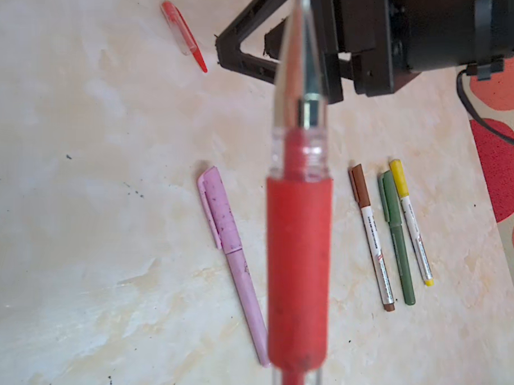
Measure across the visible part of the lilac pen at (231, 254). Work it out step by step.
Real span ≈ 13.5 cm
Endpoints: (205, 171), (266, 366)
Span in pixels = √((266 − 205)² + (366 − 171)²) = 204 px
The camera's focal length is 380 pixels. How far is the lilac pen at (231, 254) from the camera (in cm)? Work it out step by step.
Depth = focal length × real span / span in pixels = 380 × 13.5 / 204 = 25.1 cm
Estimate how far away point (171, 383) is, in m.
0.226
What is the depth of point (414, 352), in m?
0.396
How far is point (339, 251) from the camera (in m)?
0.351
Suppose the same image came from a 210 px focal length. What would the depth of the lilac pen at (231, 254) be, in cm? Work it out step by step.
Depth = focal length × real span / span in pixels = 210 × 13.5 / 204 = 13.9 cm
